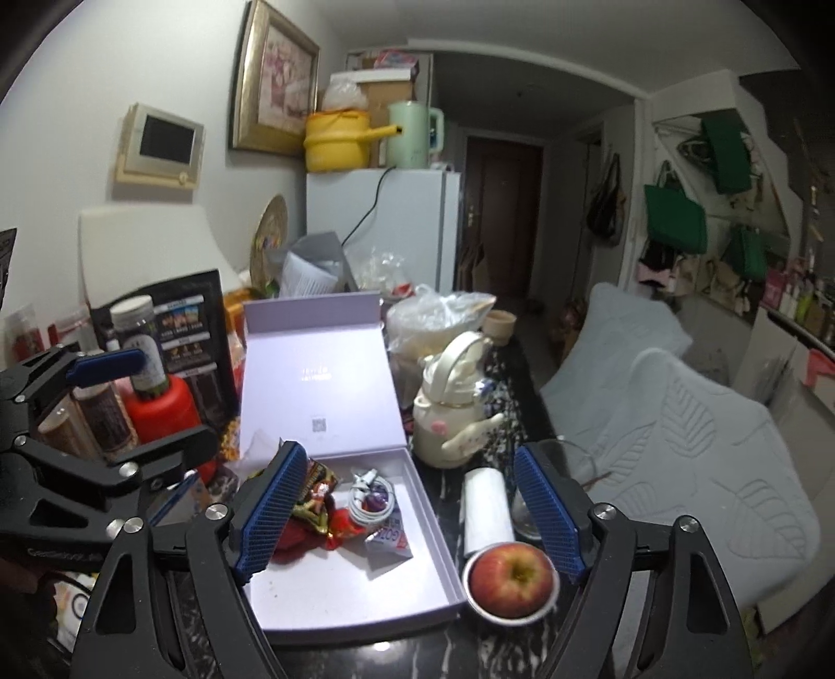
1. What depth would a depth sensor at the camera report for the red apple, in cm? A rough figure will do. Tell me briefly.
22 cm from the camera.
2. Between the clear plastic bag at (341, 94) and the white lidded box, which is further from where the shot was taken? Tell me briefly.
The clear plastic bag is deeper.
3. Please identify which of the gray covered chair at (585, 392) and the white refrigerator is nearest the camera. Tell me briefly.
The gray covered chair is in front.
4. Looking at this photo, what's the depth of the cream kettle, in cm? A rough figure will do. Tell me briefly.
I'd say 40 cm.
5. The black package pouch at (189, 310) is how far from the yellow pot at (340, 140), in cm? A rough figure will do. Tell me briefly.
~75 cm
